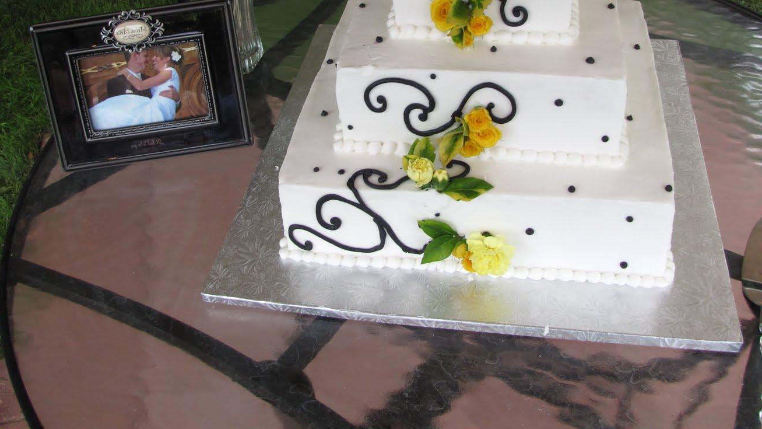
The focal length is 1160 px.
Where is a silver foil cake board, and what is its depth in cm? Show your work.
Pixel: (496, 298)
Edge pixels: (220, 254), (724, 265)
Size in the image = √((724 - 220)² + (265 - 254)²) = 504 px
Actual size ≈ 46.8 cm
Depth = focal length · actual size / size in the image = 1160 · 46.8 / 504 = 107.7 cm
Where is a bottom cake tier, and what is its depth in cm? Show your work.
Pixel: (511, 209)
Edge pixels: (281, 198), (673, 195)
Size in the image = √((673 - 281)² + (198 - 195)²) = 392 px
Actual size ≈ 36.7 cm
Depth = focal length · actual size / size in the image = 1160 · 36.7 / 392 = 108.6 cm
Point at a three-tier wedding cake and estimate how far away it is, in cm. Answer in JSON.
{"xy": [492, 104], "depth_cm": 107.4}
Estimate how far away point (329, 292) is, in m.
1.083
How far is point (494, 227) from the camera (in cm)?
108.1
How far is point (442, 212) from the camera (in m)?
1.079
